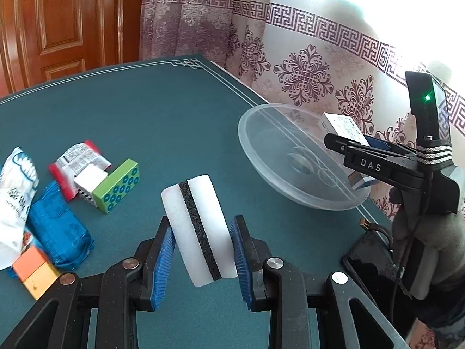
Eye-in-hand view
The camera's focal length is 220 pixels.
Is the white sponge block @ 194,212 too wide to be grasped by fingers that can open only to 4 cm?
no
For the white sponge block @ 194,212 to end up at the orange brick @ 31,259, does it shift right or left?
left
In the frame, is the small box @ 112,190 to the right or to the left of the yellow brick @ 41,279?
right
Picture the camera frozen in place: which way must the blue cloth @ 67,241 move to reach the horizontal centre of the image?
right
